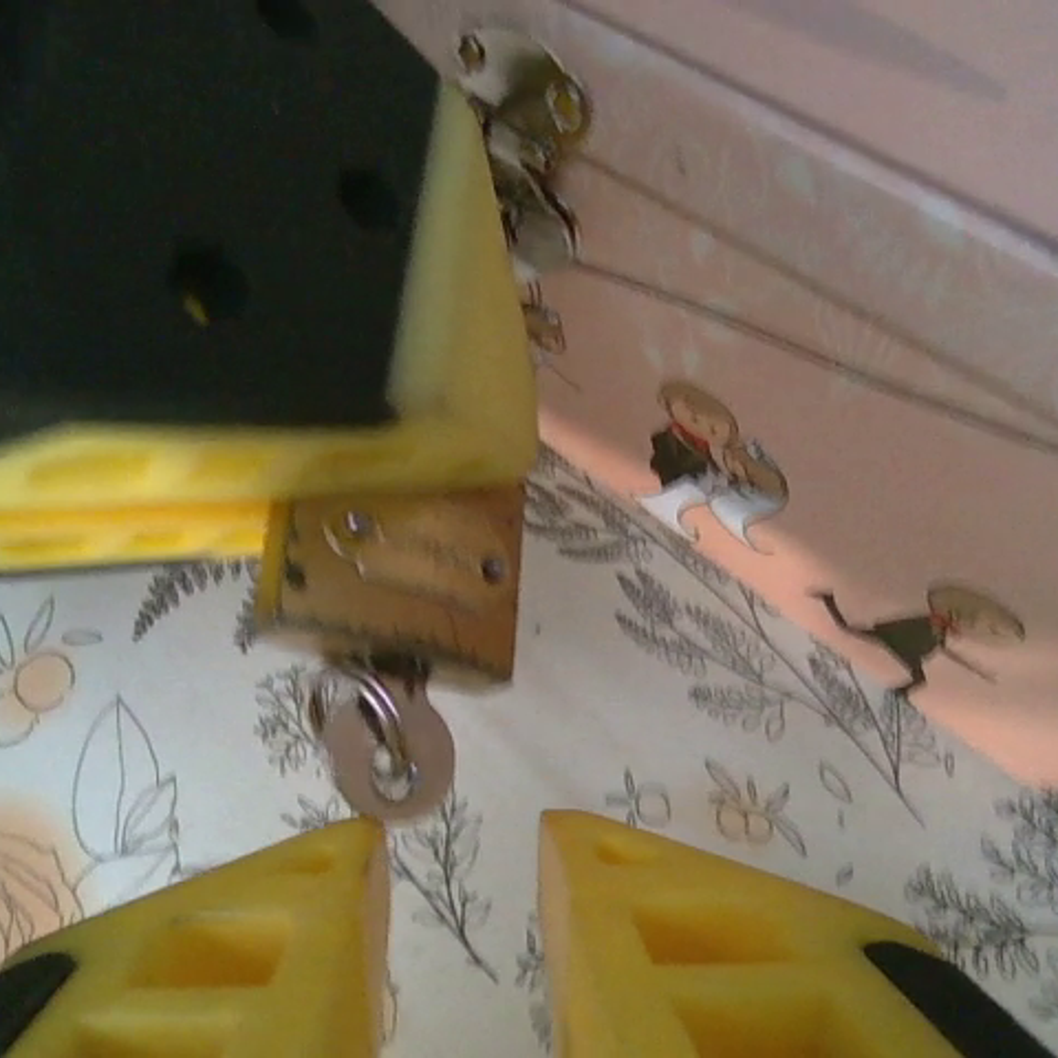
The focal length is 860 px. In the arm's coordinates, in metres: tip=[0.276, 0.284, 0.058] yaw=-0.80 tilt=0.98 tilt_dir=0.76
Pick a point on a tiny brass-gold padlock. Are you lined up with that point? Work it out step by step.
Tiny brass-gold padlock: at (397, 580)
Going straight down, the gripper lands at: (459, 909)
Offset right in the picture ≈ -0.007 m
Offset up in the picture ≈ 0.023 m
Picture right, in the arm's axes = (cos(yaw), sin(yaw)) = (cos(-0.80), sin(-0.80)) = (0.697, -0.717)
Picture up, in the arm's axes = (-sin(yaw), cos(yaw)) = (0.717, 0.697)
Move = offset right × picture right + offset up × picture up = -0.007 × (0.697, -0.717) + 0.023 × (0.717, 0.697) = (0.012, 0.021) m
New position = tip + move = (0.276, 0.284) + (0.012, 0.021) = (0.288, 0.305) m
Distance to move = √(0.012² + 0.021²) = 0.024 m
Lined up (within 0.02 m)? 0.024 ≥ 0.02, so no
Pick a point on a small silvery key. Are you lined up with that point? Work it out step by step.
Small silvery key: at (386, 750)
Going straight down, the gripper lands at: (459, 909)
Offset right in the picture ≈ -0.008 m
Offset up in the picture ≈ 0.009 m
Picture right, in the arm's axes = (cos(yaw), sin(yaw)) = (cos(-0.80), sin(-0.80)) = (0.697, -0.717)
Picture up, in the arm's axes = (-sin(yaw), cos(yaw)) = (0.717, 0.697)
Move = offset right × picture right + offset up × picture up = -0.008 × (0.697, -0.717) + 0.009 × (0.717, 0.697) = (0.001, 0.012) m
New position = tip + move = (0.276, 0.284) + (0.001, 0.012) = (0.277, 0.296) m
Distance to move = √(0.001² + 0.012²) = 0.012 m
Lined up (within 0.02 m)? 0.012 < 0.02, so yes
